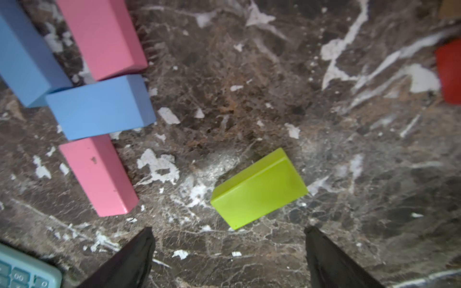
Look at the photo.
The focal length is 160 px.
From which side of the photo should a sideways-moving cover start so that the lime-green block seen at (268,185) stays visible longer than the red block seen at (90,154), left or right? Left.
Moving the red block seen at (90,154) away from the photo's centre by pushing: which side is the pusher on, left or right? Right.
